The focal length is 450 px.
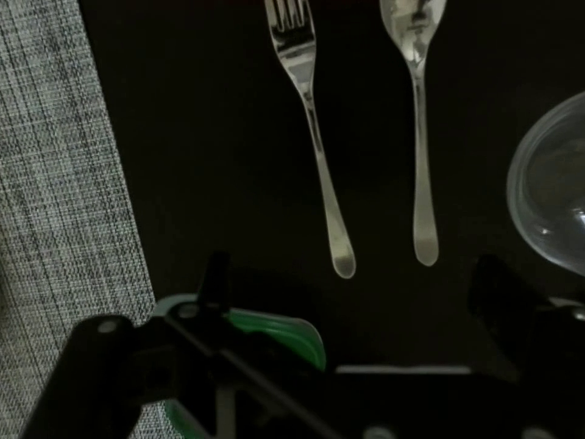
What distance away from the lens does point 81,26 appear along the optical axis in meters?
0.235

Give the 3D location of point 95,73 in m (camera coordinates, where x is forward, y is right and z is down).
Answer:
(0.242, -0.109, -0.081)

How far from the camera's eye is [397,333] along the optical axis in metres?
0.288

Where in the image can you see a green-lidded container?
[284,335]

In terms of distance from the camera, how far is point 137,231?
0.882 feet

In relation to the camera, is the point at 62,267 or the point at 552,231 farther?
the point at 62,267

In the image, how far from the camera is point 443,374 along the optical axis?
98mm

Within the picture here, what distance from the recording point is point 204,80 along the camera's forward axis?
243 mm

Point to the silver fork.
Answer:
[321, 146]

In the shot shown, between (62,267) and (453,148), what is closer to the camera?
(453,148)

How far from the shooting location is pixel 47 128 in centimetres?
25.1

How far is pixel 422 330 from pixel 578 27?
0.186 metres

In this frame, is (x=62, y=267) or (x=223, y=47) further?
(x=62, y=267)

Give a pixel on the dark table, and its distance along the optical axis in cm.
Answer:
(214, 152), 25.4 cm

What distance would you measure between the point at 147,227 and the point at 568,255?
0.757ft

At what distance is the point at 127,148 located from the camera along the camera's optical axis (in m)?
0.254

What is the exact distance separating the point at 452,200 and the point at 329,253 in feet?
0.251

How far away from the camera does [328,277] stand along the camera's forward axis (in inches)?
10.92

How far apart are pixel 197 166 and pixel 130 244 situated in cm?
6.6

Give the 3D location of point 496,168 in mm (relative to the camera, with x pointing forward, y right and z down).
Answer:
(257, 113, -28)
